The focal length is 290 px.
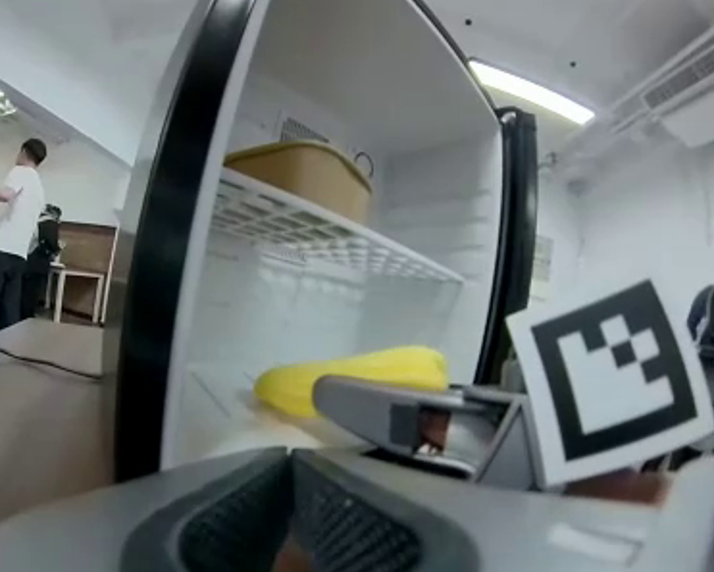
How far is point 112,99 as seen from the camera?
6.403 ft

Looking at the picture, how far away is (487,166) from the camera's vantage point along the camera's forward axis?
0.42 m

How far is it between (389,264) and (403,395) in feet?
0.84

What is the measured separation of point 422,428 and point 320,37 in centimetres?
38.8

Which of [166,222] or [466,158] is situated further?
[466,158]

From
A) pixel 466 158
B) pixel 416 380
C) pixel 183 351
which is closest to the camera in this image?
pixel 183 351

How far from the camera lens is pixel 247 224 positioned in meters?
0.27

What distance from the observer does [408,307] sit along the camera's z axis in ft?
1.52

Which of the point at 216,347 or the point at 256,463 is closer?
the point at 256,463

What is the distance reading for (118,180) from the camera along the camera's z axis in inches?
103.78

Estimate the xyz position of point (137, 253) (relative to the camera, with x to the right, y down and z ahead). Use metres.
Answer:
(-0.088, -0.015, 0.096)

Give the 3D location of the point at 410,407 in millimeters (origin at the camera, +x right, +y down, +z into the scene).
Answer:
(28, 59, 139)

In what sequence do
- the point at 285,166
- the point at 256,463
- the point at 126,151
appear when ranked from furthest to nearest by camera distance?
the point at 126,151 → the point at 285,166 → the point at 256,463

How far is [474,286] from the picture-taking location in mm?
406

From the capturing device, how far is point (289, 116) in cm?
38.3

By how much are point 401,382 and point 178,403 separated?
5.35 inches

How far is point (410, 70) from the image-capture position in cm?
32.8

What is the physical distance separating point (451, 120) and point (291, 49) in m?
0.25

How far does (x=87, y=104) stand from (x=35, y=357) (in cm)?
296.5

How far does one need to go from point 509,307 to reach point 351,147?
34.8 cm

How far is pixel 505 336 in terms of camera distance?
0.39 m

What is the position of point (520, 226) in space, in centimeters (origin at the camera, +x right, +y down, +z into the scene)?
(23.2, -8.4, 40.1)

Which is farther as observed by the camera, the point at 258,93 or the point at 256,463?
the point at 258,93
